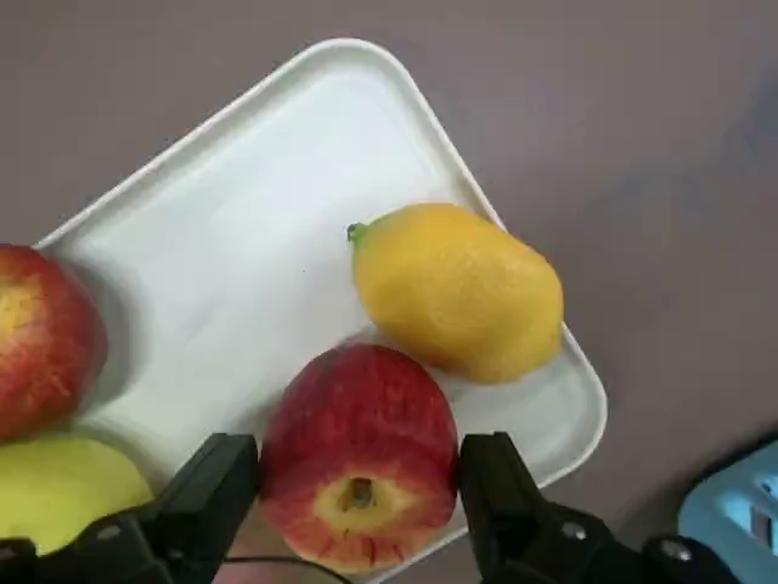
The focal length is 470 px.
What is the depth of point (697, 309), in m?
0.220
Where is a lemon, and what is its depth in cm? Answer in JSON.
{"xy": [463, 295], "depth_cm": 15.8}
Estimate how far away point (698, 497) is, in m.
0.224
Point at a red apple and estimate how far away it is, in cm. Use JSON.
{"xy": [52, 335], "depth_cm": 16.8}
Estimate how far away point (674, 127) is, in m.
0.211
